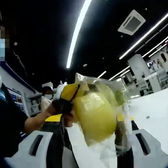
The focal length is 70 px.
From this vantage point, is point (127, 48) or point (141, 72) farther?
point (141, 72)

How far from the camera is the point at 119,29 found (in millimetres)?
1564

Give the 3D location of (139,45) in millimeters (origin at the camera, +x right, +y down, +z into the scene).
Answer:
(3570, -2497, 3294)

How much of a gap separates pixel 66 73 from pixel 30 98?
7.232 feet

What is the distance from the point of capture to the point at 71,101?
0.461 feet

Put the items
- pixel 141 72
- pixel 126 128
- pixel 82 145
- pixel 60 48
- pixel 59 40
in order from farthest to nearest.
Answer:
pixel 141 72, pixel 60 48, pixel 59 40, pixel 82 145, pixel 126 128

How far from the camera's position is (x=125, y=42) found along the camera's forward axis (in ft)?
8.841

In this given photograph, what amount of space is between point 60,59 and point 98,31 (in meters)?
1.716

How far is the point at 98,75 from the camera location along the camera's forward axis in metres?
5.563

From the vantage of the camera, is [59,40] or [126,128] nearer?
[126,128]

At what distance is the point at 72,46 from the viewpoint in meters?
1.949

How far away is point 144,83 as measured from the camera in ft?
7.854

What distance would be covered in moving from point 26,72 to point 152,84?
518.3 cm

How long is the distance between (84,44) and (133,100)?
2.362 metres

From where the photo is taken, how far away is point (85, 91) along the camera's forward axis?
0.351ft

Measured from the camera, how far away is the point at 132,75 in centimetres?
453.1

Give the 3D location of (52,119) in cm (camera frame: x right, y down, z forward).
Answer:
(-4.5, 5.0, 8.7)
